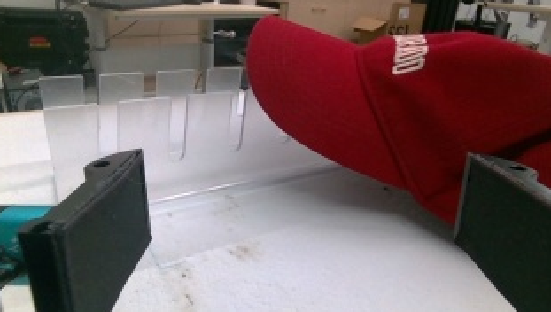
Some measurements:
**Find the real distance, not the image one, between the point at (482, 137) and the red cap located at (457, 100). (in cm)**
2.5

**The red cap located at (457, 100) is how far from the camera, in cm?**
22.0

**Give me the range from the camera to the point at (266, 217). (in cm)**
23.9

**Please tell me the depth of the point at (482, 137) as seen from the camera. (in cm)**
21.7

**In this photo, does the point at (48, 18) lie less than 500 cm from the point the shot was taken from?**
yes

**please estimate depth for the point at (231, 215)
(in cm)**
23.7

